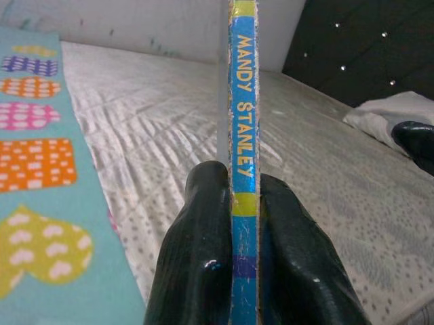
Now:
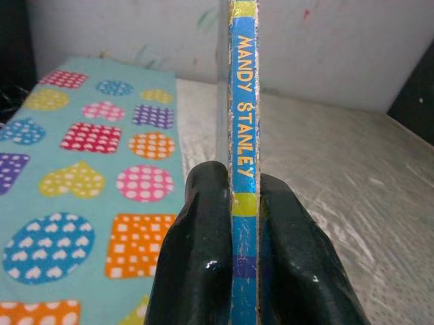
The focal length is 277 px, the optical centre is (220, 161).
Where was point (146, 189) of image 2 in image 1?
[22, 120]
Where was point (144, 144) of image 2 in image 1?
[19, 86]
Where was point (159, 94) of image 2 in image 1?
[37, 49]
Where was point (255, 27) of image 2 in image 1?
moved
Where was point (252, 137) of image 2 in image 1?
moved
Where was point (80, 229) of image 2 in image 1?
out of view
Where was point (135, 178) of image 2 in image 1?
[5, 112]
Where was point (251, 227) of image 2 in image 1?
moved
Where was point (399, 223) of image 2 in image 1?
[299, 137]
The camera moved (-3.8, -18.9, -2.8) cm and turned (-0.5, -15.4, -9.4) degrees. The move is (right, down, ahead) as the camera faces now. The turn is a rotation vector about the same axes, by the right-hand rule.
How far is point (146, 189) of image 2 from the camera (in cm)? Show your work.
Same point in image 1: (22, 120)
Lens distortion: small
Corrected for the turn = (22, 120) rotated by (0.5, 15.4, 9.4) degrees = (126, 101)
Shift in y = 101 - 189 = -88 px
Pixels from centre = 101 - 161 = -60 px
Depth = (focal length · move down - pixels from centre · move ahead) / shift = (277 · (-18.9) - (-60) · (-2.8)) / (-88) = (-5235.3 - 168) / (-88) = -5403.3 / (-88) = 61.4 cm
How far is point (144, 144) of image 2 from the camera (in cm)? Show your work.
Same point in image 1: (19, 86)
Lens distortion: small
Corrected for the turn = (19, 86) rotated by (0.5, 15.4, 9.4) degrees = (128, 71)
Shift in y = 71 - 144 = -73 px
Pixels from centre = 71 - 161 = -90 px
Depth = (focal length · move down - pixels from centre · move ahead) / shift = (277 · (-18.9) - (-90) · (-2.8)) / (-73) = (-5235.3 - 252) / (-73) = -5487.3 / (-73) = 75.2 cm
